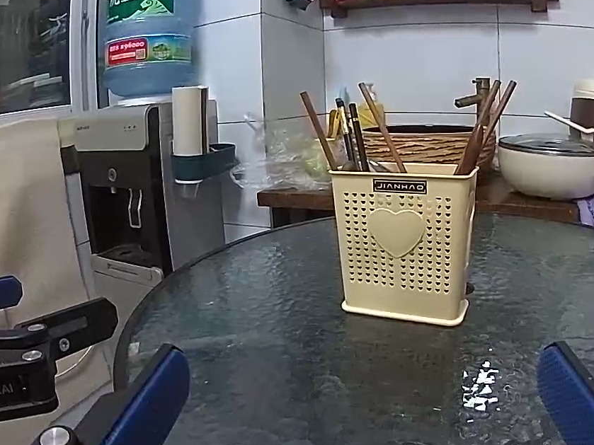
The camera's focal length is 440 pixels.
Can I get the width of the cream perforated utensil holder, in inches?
5.3 inches.

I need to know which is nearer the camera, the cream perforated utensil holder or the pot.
The cream perforated utensil holder.

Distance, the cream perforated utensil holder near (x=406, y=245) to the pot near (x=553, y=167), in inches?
23.9 inches.

